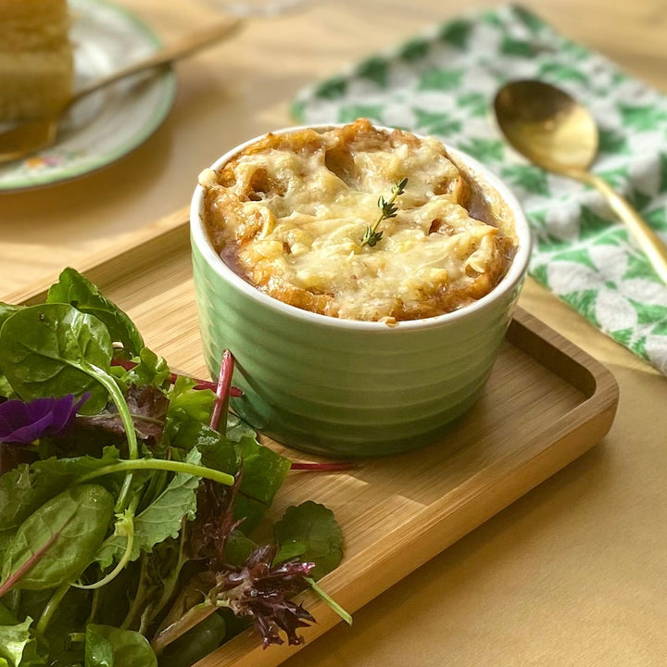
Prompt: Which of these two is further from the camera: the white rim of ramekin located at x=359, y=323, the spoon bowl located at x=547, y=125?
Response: The spoon bowl.

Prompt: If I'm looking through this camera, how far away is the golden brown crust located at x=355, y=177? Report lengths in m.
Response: About 0.504 m.

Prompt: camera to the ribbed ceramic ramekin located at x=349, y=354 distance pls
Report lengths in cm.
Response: About 45.4 cm.

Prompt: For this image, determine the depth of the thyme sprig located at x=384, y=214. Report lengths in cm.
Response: About 47.4 cm.

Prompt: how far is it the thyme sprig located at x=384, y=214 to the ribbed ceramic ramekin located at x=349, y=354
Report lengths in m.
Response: About 0.047 m.

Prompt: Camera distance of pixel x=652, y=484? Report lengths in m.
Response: About 0.510 m.

